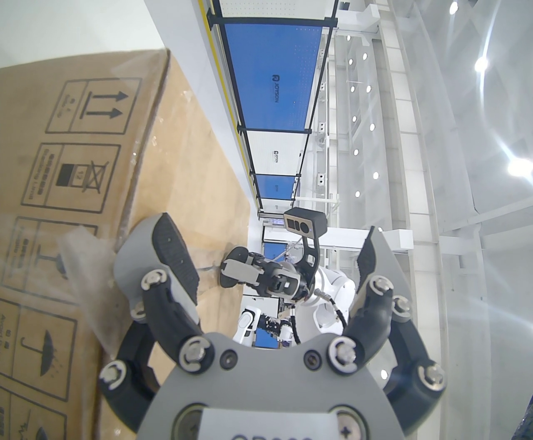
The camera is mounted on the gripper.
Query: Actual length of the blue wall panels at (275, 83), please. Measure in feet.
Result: Around 4.2 ft
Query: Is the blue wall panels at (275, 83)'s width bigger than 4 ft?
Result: No
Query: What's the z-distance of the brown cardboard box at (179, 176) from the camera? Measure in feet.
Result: Around 0.4 ft
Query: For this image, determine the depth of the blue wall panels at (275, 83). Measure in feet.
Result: Around 7.6 ft
